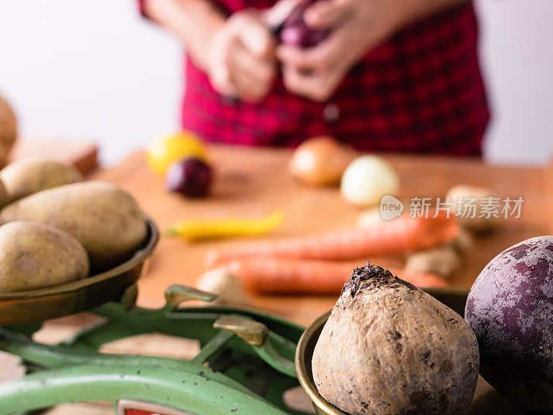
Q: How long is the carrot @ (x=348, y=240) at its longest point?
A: 0.22 metres
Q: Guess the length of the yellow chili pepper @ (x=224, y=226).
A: 0.11 metres
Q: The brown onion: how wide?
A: 0.07 metres
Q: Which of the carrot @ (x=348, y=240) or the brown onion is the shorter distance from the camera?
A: the carrot
